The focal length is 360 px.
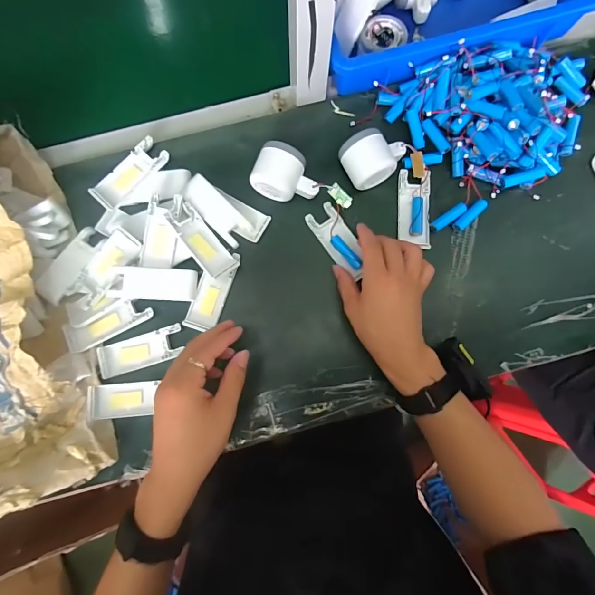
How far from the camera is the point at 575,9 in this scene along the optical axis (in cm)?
45.5

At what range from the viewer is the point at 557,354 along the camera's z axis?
0.45 m

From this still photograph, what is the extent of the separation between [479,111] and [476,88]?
30 mm

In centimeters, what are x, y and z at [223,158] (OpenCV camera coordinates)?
(-10.3, -19.4, 49.9)

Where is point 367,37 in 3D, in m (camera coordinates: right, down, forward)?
(0.088, -0.329, 0.449)

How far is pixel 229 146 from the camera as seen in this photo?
0.49 metres

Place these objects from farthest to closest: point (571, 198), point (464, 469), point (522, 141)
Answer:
point (571, 198)
point (522, 141)
point (464, 469)

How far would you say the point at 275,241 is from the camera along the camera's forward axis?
0.47 m

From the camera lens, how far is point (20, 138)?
1.500ft

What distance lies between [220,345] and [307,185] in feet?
0.74

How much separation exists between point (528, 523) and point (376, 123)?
1.544 feet

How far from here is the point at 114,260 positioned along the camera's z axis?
45.2 centimetres

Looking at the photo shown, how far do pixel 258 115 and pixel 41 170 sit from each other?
0.30 metres

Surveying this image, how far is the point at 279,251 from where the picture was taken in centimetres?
46.8

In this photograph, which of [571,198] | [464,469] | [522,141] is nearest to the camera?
[464,469]

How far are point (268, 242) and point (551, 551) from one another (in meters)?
0.41

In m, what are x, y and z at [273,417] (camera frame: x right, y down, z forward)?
(-0.029, 0.144, 0.440)

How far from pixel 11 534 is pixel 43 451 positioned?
0.62 meters

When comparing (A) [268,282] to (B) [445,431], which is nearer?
(B) [445,431]

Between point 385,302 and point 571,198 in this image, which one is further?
point 571,198

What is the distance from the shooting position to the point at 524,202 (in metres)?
0.47

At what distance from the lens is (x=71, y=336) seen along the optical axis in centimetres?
44.0

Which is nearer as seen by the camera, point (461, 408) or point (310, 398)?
point (461, 408)
